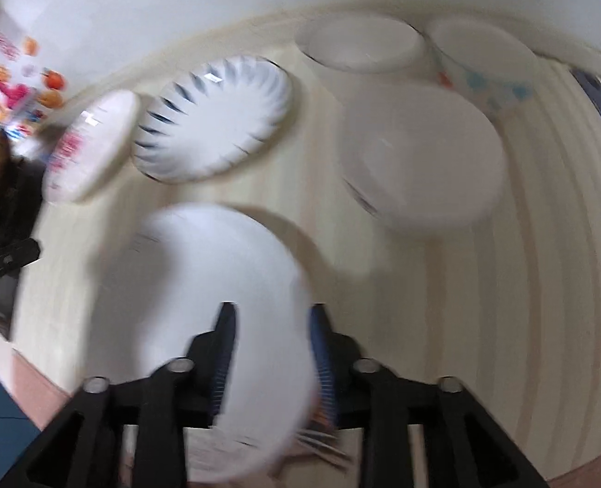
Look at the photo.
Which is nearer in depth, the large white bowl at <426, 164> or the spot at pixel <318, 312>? The spot at pixel <318, 312>.
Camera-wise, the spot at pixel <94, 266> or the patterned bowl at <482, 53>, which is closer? The patterned bowl at <482, 53>.
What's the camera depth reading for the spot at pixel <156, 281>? 0.210 metres.
